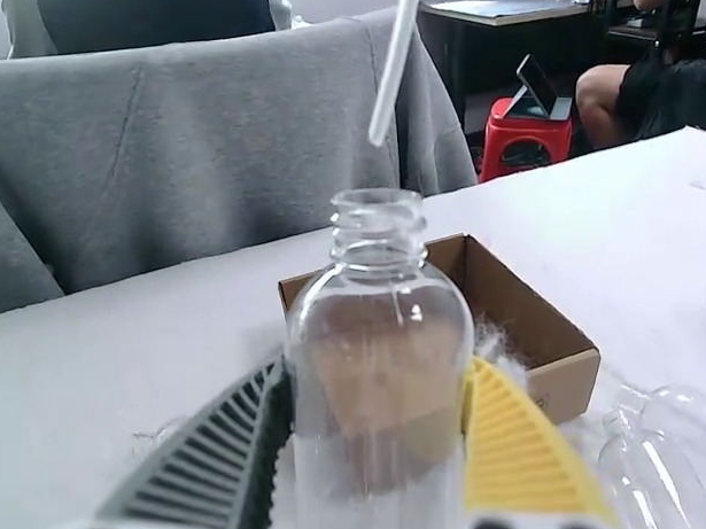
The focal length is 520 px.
- Which of the point at [626, 419] or the point at [250, 45] is the shorter distance from the camera?
Options: the point at [626, 419] | the point at [250, 45]
- the point at [626, 419]
- What's the camera depth reading for the point at [78, 242]?
Options: 1.02 m | 0.49 m
- 0.49 m
- At what distance from the camera does the cardboard box at pixel [534, 331] appear?
Options: 0.15 m | 0.32 m
- 0.32 m
- Distance of the point at [230, 278] from the lens?
Options: 0.46 m | 0.95 m
- 0.46 m
